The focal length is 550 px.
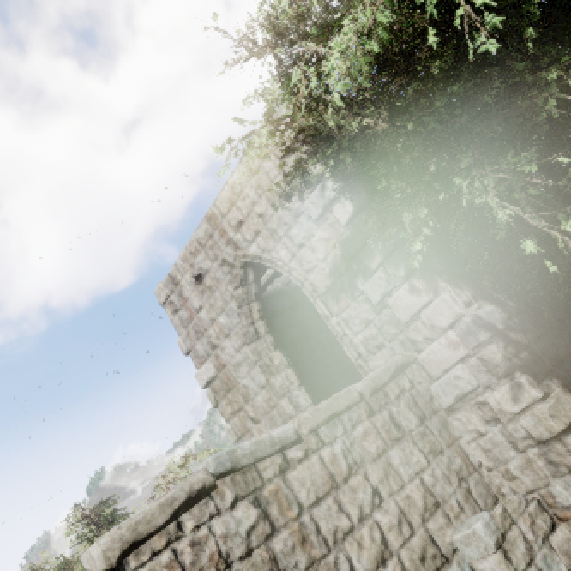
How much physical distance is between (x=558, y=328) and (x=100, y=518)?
13.3 meters

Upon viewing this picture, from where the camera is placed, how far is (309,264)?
9.32 metres

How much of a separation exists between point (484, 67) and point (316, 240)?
3953 mm

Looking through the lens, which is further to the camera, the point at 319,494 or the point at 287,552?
the point at 319,494

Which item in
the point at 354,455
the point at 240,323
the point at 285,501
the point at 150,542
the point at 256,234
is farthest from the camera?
the point at 240,323

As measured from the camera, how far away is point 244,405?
11.3 metres

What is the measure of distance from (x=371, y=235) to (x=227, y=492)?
4153 millimetres

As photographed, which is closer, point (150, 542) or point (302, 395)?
point (150, 542)

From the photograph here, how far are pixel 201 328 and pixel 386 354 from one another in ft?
15.0

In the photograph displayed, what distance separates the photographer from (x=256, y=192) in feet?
32.3

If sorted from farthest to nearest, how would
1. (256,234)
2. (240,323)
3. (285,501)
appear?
(240,323)
(256,234)
(285,501)

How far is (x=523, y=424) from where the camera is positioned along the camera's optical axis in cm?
731

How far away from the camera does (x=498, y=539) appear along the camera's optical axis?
6731 millimetres

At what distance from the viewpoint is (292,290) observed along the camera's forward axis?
14.6m

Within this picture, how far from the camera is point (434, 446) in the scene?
25.2 feet

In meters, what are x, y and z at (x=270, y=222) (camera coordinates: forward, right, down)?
(9.75, -0.28, -1.18)

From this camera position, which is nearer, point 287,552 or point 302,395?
point 287,552

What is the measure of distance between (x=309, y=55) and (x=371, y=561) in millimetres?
5744

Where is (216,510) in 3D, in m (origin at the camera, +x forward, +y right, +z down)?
(5.64, -0.66, 2.07)

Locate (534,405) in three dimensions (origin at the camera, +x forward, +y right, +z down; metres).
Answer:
(7.25, 3.09, 1.42)

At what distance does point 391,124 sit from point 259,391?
5.98 meters

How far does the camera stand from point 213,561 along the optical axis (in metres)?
5.37

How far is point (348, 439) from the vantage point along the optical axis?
6985 mm
